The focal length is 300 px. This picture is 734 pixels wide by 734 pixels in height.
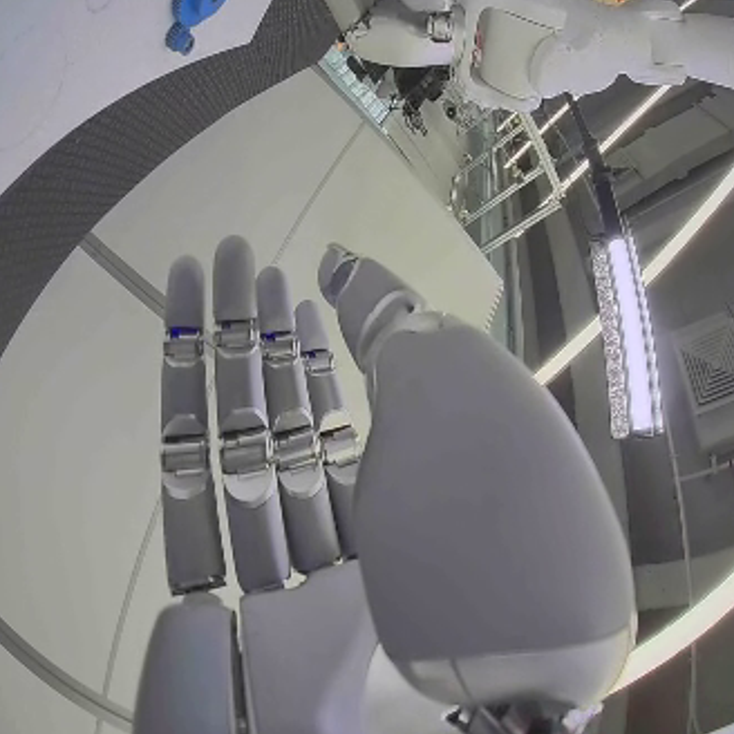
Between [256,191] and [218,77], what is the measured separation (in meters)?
1.047

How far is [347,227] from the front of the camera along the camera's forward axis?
143.1 cm

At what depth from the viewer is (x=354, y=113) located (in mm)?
1355

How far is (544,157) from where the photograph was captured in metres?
1.176

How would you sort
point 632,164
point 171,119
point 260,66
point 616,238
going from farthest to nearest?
point 632,164
point 616,238
point 260,66
point 171,119

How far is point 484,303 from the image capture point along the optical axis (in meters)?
1.738

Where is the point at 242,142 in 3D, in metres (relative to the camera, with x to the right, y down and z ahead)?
(-0.577, -0.816, 1.190)

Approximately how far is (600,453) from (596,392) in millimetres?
438

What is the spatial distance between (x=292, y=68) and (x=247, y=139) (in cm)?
83.1

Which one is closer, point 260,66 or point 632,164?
point 260,66

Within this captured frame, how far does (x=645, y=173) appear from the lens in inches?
92.93

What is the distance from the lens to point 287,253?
1361 millimetres

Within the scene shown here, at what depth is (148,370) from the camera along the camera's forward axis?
1075mm

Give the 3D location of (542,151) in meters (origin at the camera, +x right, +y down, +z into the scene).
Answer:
(0.827, -0.850, 1.173)

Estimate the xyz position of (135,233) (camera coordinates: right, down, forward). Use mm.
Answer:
(-969, -444, 1023)

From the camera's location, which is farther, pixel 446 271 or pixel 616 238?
pixel 446 271

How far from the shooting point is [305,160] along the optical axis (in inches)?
52.57

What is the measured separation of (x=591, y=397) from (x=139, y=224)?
3235mm

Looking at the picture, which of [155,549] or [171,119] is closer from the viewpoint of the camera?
[171,119]

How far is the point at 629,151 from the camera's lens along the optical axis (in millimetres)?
2518

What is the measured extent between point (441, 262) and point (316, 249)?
26.73 inches

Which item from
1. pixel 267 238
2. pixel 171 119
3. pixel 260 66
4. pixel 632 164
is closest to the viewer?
pixel 171 119

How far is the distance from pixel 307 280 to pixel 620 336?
1250 mm
